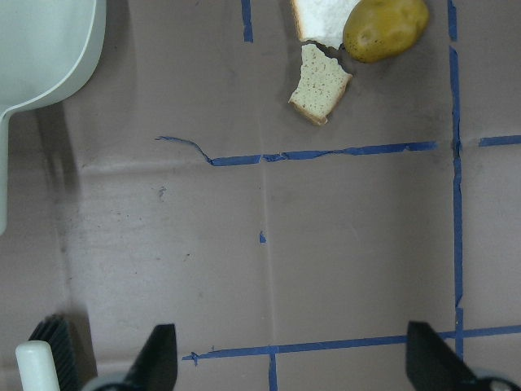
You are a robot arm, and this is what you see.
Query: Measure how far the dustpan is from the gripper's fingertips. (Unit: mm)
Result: That's about 438 millimeters.
